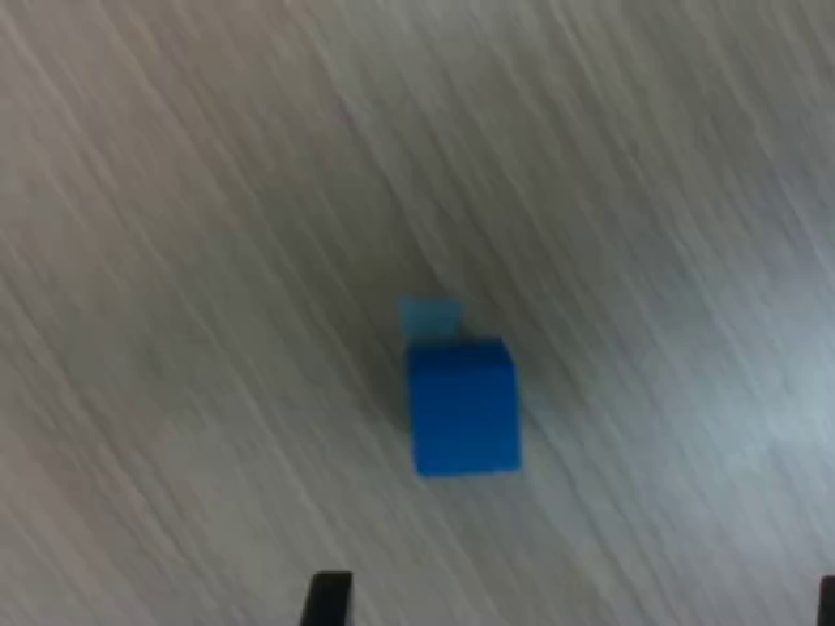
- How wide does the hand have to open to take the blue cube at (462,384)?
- 2.4 cm
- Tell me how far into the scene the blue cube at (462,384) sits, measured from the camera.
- 18.3 cm
